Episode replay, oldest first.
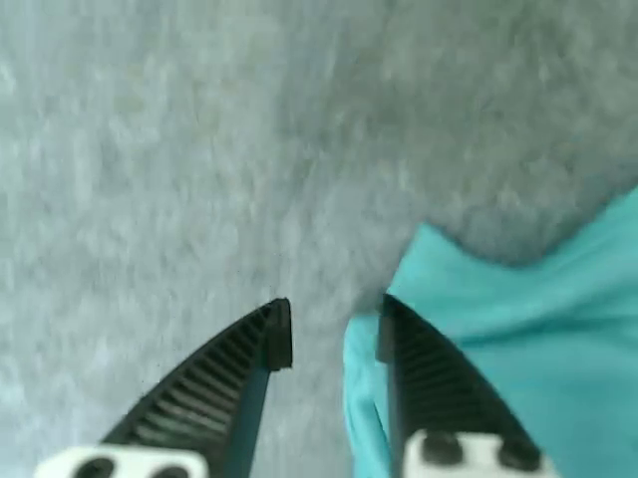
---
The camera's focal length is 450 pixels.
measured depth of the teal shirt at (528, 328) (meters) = 0.18
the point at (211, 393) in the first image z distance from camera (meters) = 0.09
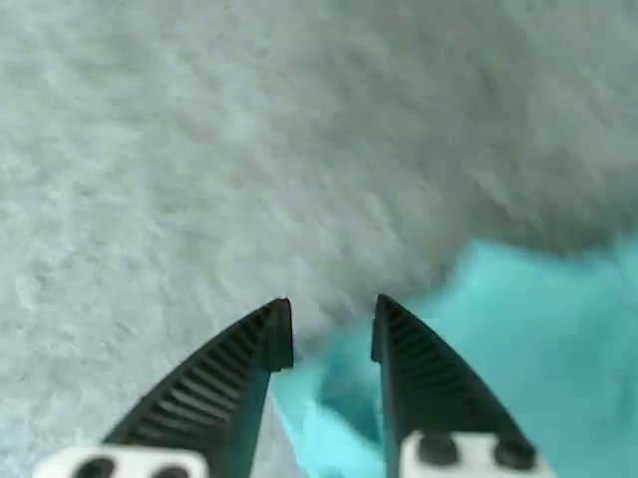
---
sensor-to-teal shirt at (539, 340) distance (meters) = 0.18
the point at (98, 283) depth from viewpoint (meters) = 0.20
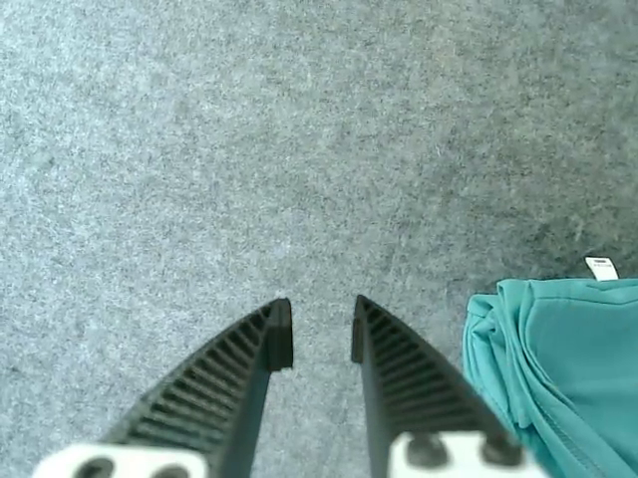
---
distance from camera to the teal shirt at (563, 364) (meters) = 0.24
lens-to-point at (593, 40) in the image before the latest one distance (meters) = 0.17
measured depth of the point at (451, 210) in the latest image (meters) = 0.28
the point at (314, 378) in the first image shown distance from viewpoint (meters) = 0.19
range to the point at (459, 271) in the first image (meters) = 0.18
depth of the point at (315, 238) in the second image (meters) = 0.19
